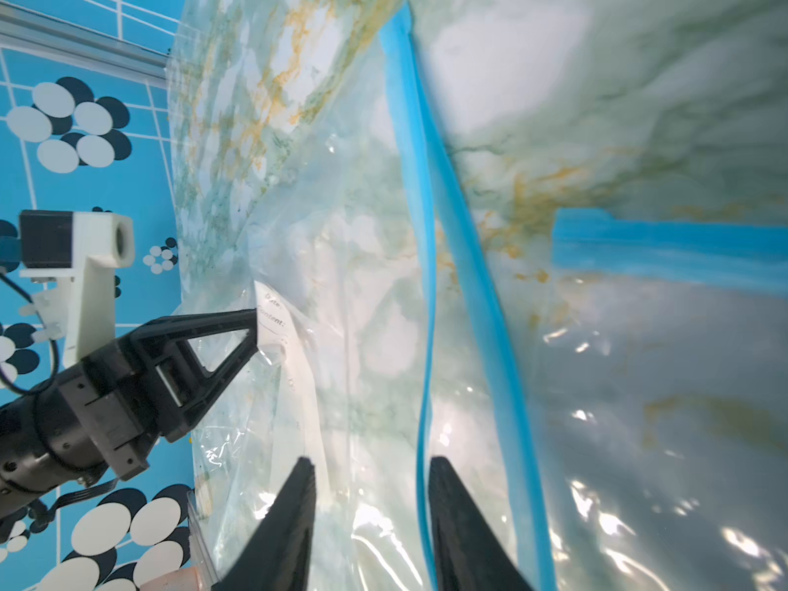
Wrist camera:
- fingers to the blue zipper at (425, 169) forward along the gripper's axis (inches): 2.7
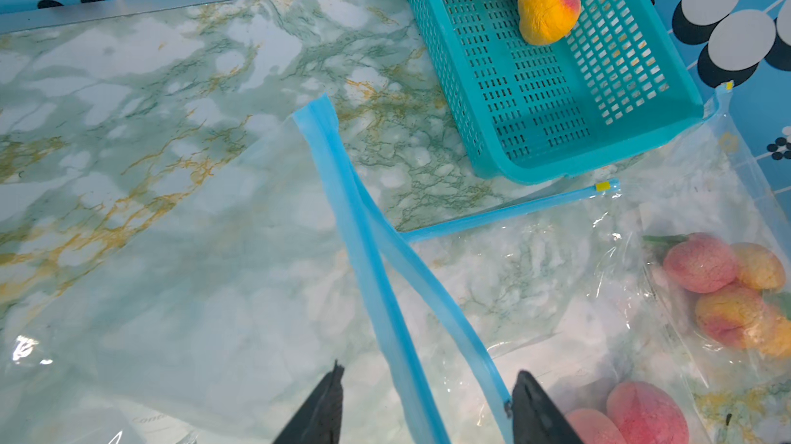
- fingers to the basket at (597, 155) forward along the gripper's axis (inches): 8.6
